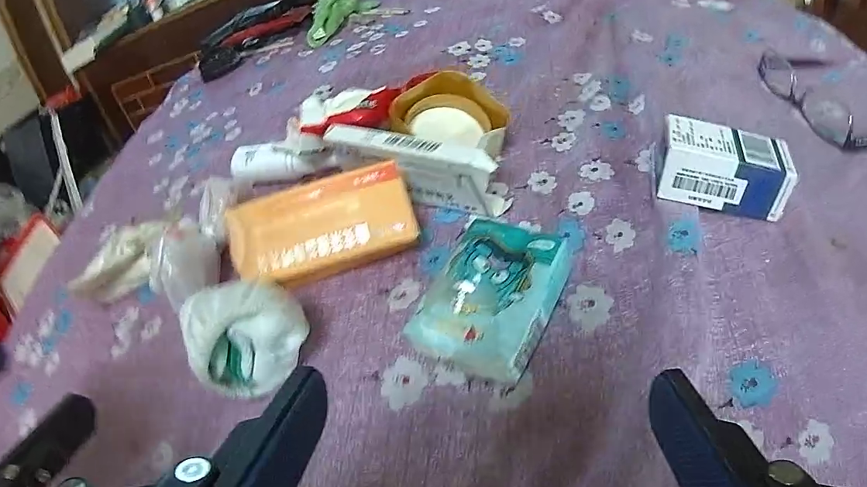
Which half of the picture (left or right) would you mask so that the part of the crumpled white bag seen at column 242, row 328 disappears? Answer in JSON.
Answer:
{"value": "left"}
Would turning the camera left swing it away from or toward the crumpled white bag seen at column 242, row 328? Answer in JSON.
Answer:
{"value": "toward"}
